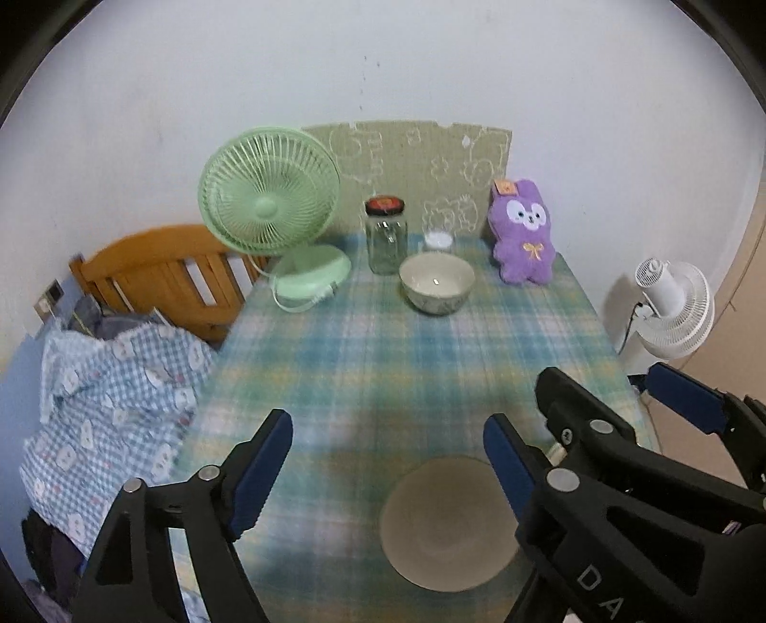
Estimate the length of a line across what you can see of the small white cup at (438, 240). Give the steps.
True span ≈ 5.6 cm
Opposite edges: (424, 240), (454, 242)
Span in pixels = √((454 − 424)² + (242 − 240)²) = 30 px
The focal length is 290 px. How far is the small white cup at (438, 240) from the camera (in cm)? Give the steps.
Depth = focal length × true span / span in pixels = 290 × 5.6 / 30 = 54.1 cm
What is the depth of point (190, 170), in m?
0.502
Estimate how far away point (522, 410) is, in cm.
36.4
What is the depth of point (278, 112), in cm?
43.6
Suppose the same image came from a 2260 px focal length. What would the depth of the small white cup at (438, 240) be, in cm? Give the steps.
Depth = focal length × true span / span in pixels = 2260 × 5.6 / 30 = 421.9 cm
